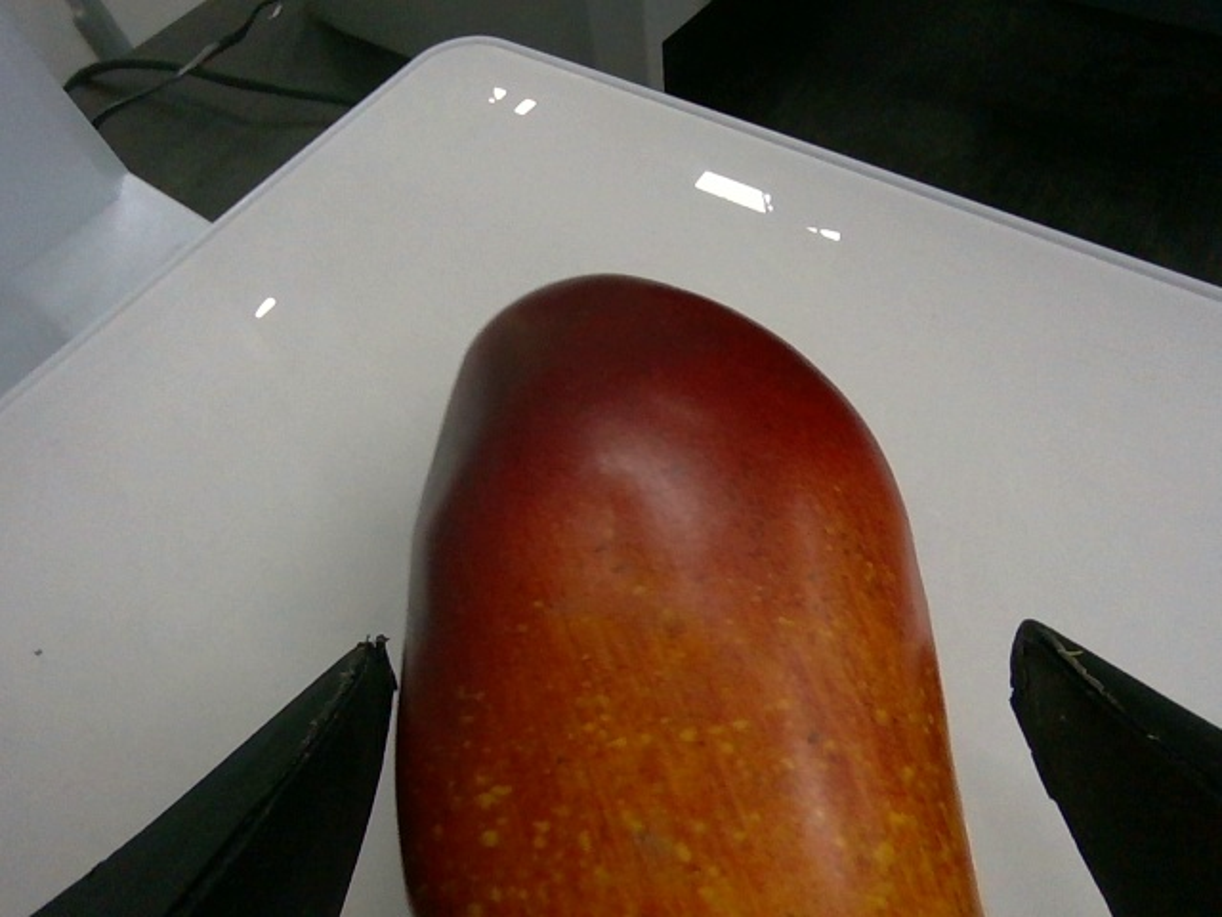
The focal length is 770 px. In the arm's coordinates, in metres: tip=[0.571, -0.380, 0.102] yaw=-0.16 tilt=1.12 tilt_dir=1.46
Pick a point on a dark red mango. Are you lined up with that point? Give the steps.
Dark red mango: at (667, 631)
Spot straight below the gripper: (697, 646)
Gap right in the image ≈ -0.001 m
Gap up in the image ≈ -0.010 m
Image right, in the arm's axes = (cos(yaw), sin(yaw)) = (cos(-0.16), sin(-0.16)) = (0.987, -0.159)
Image up, in the arm's axes = (-sin(yaw), cos(yaw)) = (0.159, 0.987)
Move = gap right × image right + gap up × image up = -0.001 × (0.987, -0.159) + (-0.010) × (0.159, 0.987) = (-0.003, -0.010) m
Target = tip + move = (0.571, -0.380) + (-0.003, -0.010) = (0.568, -0.390) m
Length of the move = √((-0.003)² + (-0.010)²) = 0.010 m
Lined up (within 0.02 m)? 0.010 < 0.02, so yes
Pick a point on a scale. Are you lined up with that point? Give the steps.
Scale: at (230, 476)
Spot straight below the gripper: (697, 646)
Gap right in the image ≈ -0.105 m
Gap up in the image ≈ 0.061 m
Image right, in the arm's axes = (cos(yaw), sin(yaw)) = (cos(-0.16), sin(-0.16)) = (0.987, -0.159)
Image up, in the arm's axes = (-sin(yaw), cos(yaw)) = (0.159, 0.987)
Move = gap right × image right + gap up × image up = -0.105 × (0.987, -0.159) + 0.061 × (0.159, 0.987) = (-0.094, 0.077) m
Target = tip + move = (0.571, -0.380) + (-0.094, 0.077) = (0.477, -0.303) m
Length of the move = √((-0.094)² + 0.077²) = 0.122 m
Lined up (within 0.02 m)? 0.122 ≥ 0.02, so no
